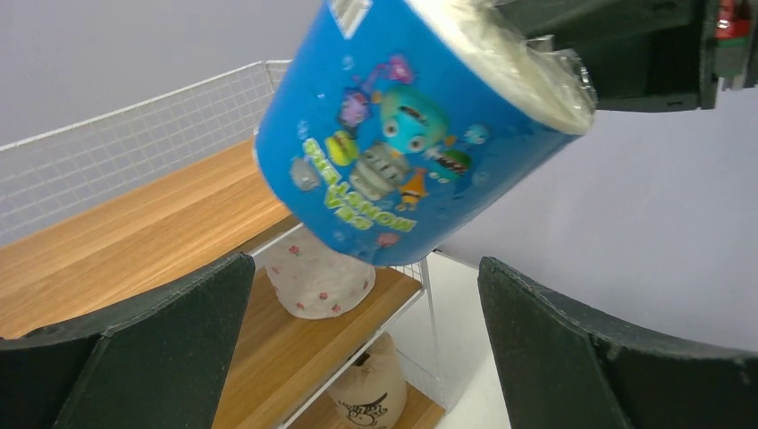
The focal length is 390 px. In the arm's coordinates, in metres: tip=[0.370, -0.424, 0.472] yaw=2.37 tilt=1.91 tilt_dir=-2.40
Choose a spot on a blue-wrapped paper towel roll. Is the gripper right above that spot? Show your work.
Blue-wrapped paper towel roll: pixel (422, 111)
Going straight down, the gripper lands at: (379, 328)
Gap right in the image ≈ 0.029 m
Gap up in the image ≈ -0.001 m
Image right, in the arm's axes = (cos(yaw), sin(yaw)) = (cos(2.37), sin(2.37)) = (-0.717, 0.697)
Image up, in the arm's axes = (-sin(yaw), cos(yaw)) = (-0.697, -0.717)
Move = gap right × image right + gap up × image up = 0.029 × (-0.717, 0.697) + (-0.001) × (-0.697, -0.717) = (-0.020, 0.021) m
New position = tip + move = (0.370, -0.424) + (-0.020, 0.021) = (0.350, -0.403) m
Length of the move = √((-0.020)² + 0.021²) = 0.029 m
Lined up (within 0.02 m)? 0.029 ≥ 0.02, so no
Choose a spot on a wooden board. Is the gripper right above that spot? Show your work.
Wooden board: pixel (293, 350)
Going straight down, the gripper lands at: (379, 328)
Gap right in the image ≈ -0.113 m
Gap up in the image ≈ 0.135 m (measured in the arm's xy plane; from this camera angle, the point appears below the landing spot)
Image right, in the arm's axes = (cos(yaw), sin(yaw)) = (cos(2.37), sin(2.37)) = (-0.717, 0.697)
Image up, in the arm's axes = (-sin(yaw), cos(yaw)) = (-0.697, -0.717)
Move = gap right × image right + gap up × image up = -0.113 × (-0.717, 0.697) + 0.135 × (-0.697, -0.717) = (-0.013, -0.176) m
New position = tip + move = (0.370, -0.424) + (-0.013, -0.176) = (0.357, -0.600) m
Length of the move = √((-0.013)² + (-0.176)²) = 0.176 m
Lined up (within 0.02 m)? 0.176 ≥ 0.02, so no
